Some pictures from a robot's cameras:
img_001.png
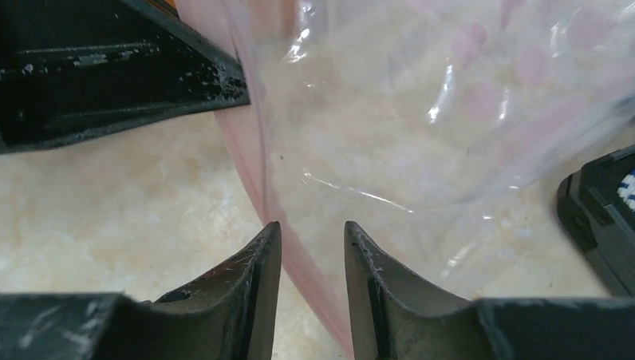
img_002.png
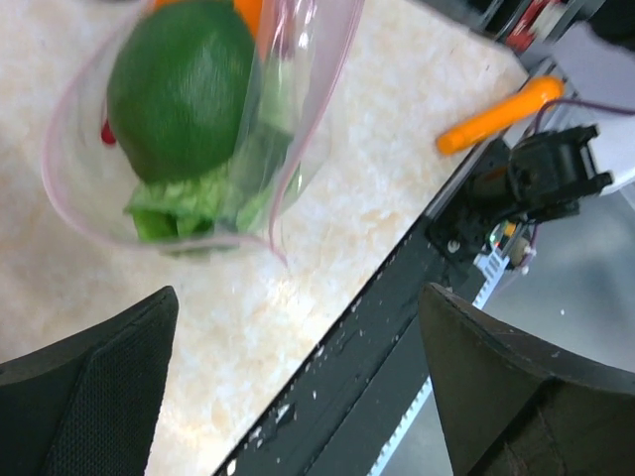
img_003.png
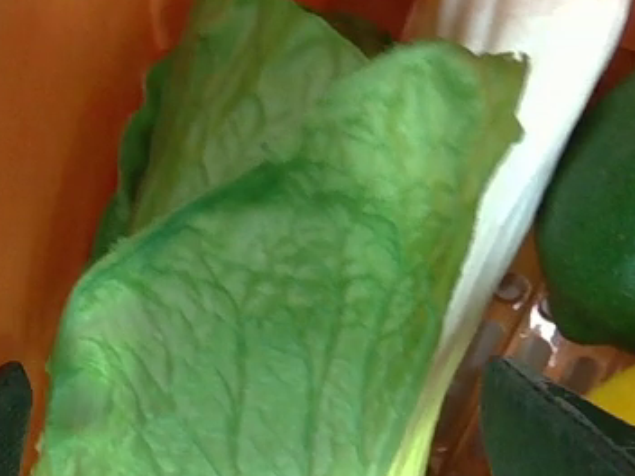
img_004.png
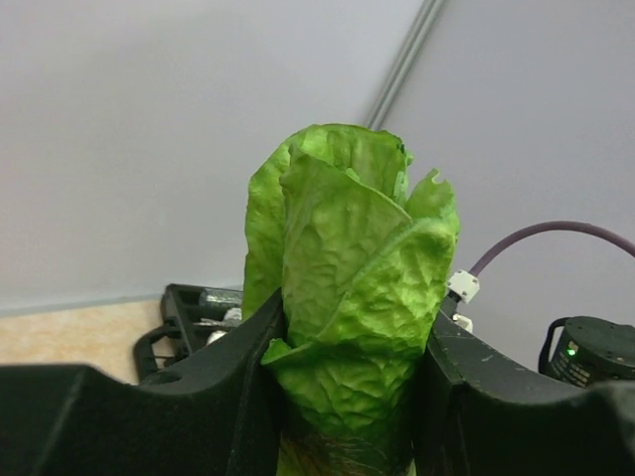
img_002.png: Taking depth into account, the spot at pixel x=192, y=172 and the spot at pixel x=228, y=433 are 26.2 centimeters apart.
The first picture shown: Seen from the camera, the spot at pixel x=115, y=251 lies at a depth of 27.6 centimeters.
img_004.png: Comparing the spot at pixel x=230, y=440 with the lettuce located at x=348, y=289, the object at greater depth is the lettuce located at x=348, y=289.
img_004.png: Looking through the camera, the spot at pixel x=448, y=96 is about 87.8 centimeters away.
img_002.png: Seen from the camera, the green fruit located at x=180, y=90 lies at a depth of 17.0 centimeters.
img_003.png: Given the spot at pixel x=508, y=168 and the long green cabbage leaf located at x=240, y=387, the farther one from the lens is the spot at pixel x=508, y=168.
